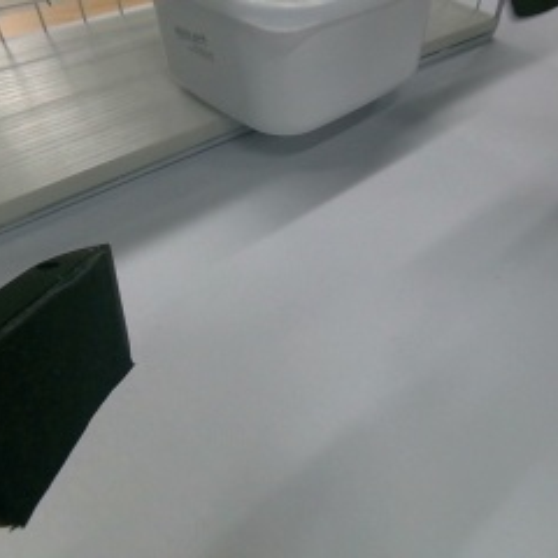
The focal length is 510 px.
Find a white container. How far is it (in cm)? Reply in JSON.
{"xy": [284, 61], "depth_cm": 20.8}
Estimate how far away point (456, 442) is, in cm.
15.8
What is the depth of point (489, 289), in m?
0.203
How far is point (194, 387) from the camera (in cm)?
16.8
